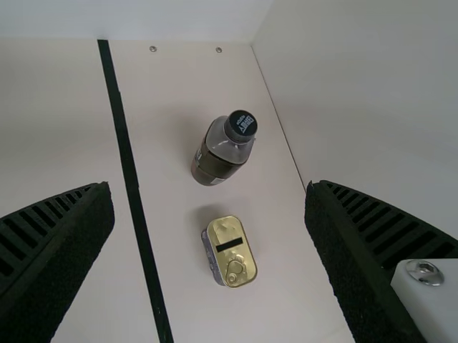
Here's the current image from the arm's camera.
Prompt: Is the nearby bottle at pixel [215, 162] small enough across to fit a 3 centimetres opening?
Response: no

